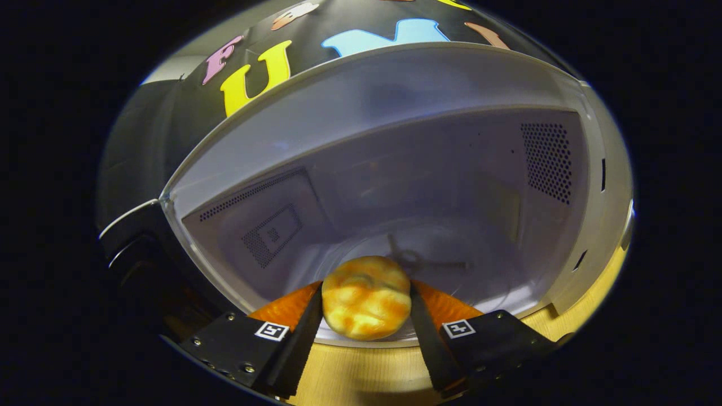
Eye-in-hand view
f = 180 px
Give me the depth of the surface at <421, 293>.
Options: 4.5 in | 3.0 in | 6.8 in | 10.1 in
4.5 in

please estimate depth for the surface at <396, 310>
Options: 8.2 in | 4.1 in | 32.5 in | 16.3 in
4.1 in

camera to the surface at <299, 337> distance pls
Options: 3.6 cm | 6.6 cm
6.6 cm

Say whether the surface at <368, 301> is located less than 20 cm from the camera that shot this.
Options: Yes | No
Yes

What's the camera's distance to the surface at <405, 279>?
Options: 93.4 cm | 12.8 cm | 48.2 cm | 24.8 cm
12.8 cm

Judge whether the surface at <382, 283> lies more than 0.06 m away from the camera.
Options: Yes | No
Yes

